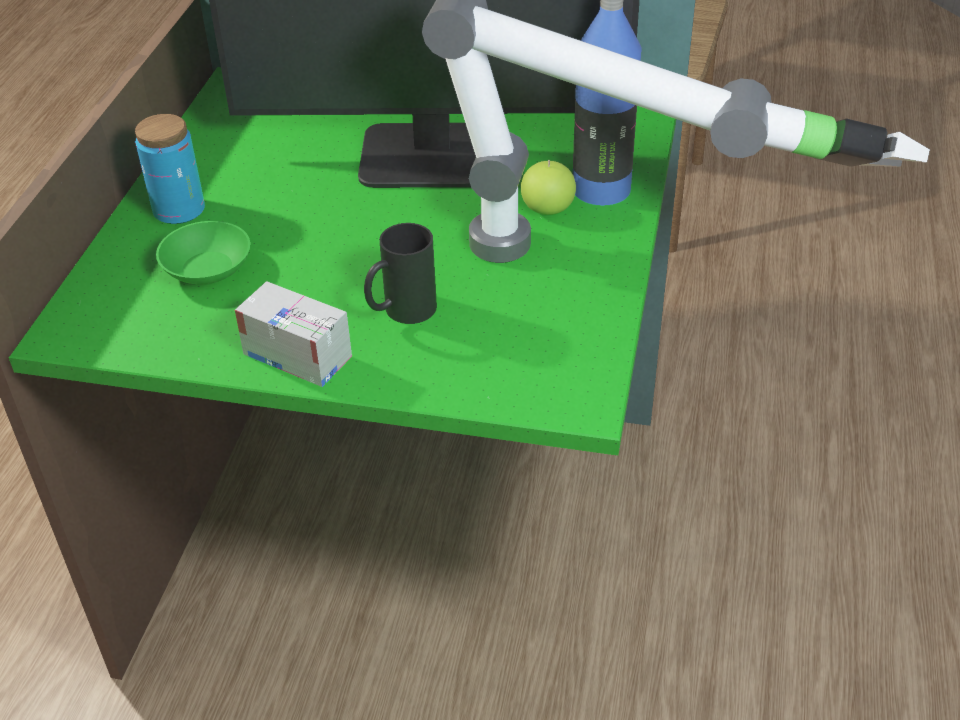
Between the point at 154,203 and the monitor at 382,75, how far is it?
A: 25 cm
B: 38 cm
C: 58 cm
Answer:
B
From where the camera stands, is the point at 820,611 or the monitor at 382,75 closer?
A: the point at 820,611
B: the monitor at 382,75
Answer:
B
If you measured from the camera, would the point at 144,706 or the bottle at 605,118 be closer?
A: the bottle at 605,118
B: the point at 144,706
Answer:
A
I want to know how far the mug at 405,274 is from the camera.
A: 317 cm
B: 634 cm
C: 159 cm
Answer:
C
